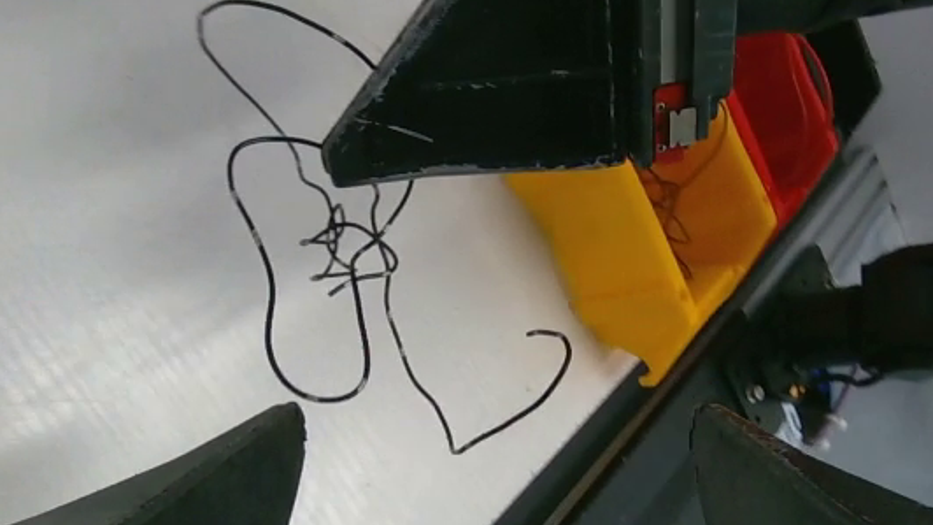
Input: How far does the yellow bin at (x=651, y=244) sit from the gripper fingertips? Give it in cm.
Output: about 22.7 centimeters
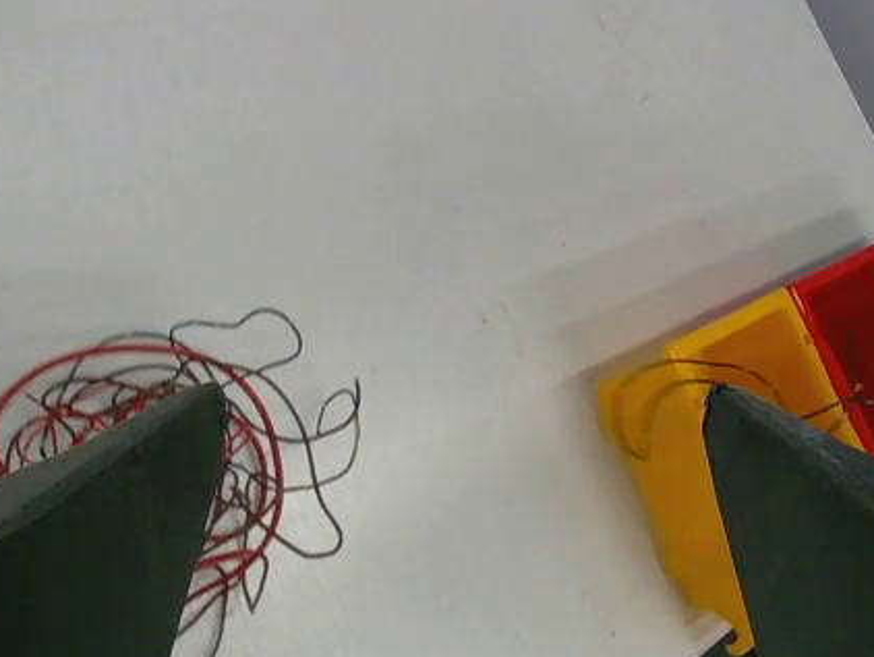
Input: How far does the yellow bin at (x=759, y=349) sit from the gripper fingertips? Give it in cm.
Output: about 41.3 centimeters
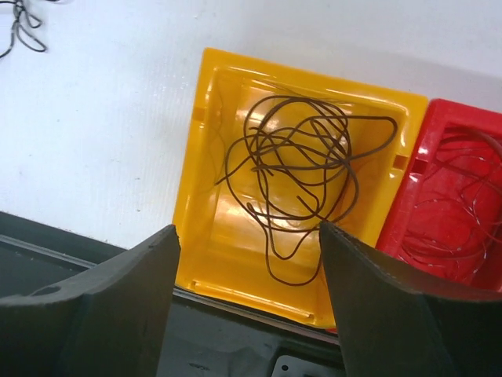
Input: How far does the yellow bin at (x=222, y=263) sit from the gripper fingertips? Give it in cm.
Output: about 11.1 centimeters
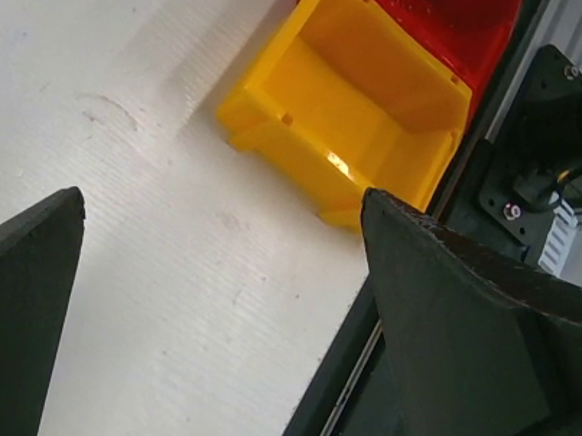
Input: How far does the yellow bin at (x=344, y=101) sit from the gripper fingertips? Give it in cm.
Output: about 31.8 centimeters
